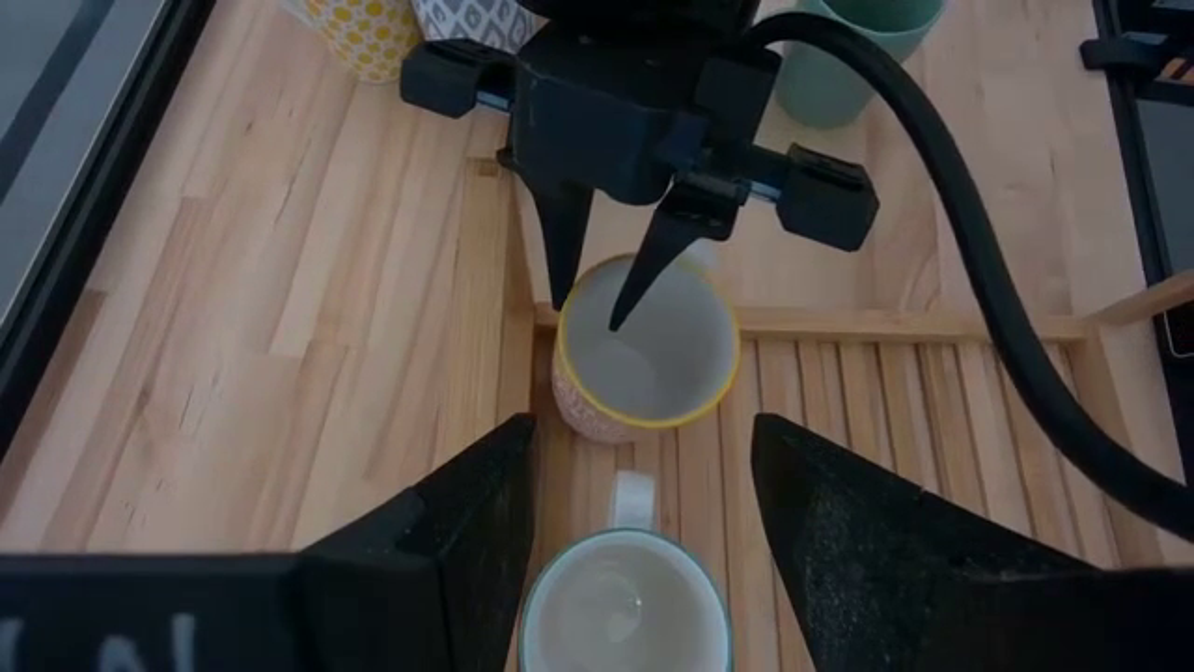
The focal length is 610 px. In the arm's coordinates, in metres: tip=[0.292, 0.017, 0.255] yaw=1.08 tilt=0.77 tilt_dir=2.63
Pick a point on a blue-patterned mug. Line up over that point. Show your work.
Blue-patterned mug: at (625, 598)
Going straight down, the gripper lands at: (617, 542)
Gap right in the picture ≈ 0.003 m
Gap up in the picture ≈ -0.022 m
Picture right, in the arm's axes = (cos(yaw), sin(yaw)) = (cos(1.08), sin(1.08)) = (0.471, 0.882)
Picture up, in the arm's axes = (-sin(yaw), cos(yaw)) = (-0.882, 0.471)
Move = gap right × picture right + gap up × picture up = 0.003 × (0.471, 0.882) + (-0.022) × (-0.882, 0.471) = (0.021, -0.008) m
New position = tip + move = (0.292, 0.017) + (0.021, -0.008) = (0.313, 0.009) m
Distance to move = √(0.021² + (-0.008)²) = 0.022 m
Lined up before moving (within 0.02 m)? 0.022 ≥ 0.02, so no
